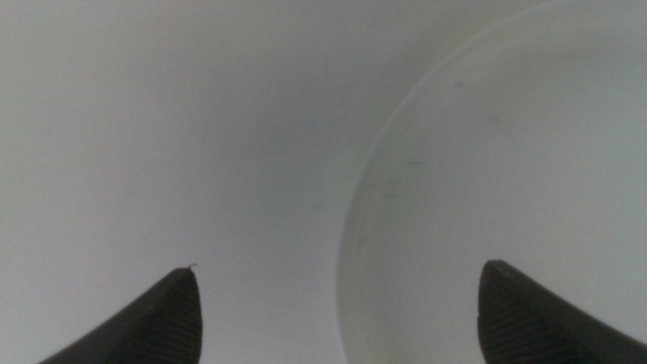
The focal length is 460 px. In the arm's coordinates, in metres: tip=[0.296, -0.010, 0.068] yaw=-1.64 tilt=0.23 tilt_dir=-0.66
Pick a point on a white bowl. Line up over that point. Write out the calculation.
White bowl: at (505, 182)
Spot straight below the gripper: (315, 240)
Gap right in the image ≈ 0.070 m
Gap up in the image ≈ 0.020 m
Image right, in the arm's axes = (cos(yaw), sin(yaw)) = (cos(-1.64), sin(-1.64)) = (-0.069, -0.998)
Image up, in the arm's axes = (-sin(yaw), cos(yaw)) = (0.998, -0.069)
Move = gap right * image right + gap up * image up = 0.070 * (-0.069, -0.998) + 0.020 * (0.998, -0.069) = (0.015, -0.071) m
New position = tip + move = (0.296, -0.010) + (0.015, -0.071) = (0.311, -0.081) m
Distance to move = sqrt(0.015^2 + (-0.071)^2) = 0.073 m
Lined up already (within 0.02 m)? 0.073 >= 0.02, so no
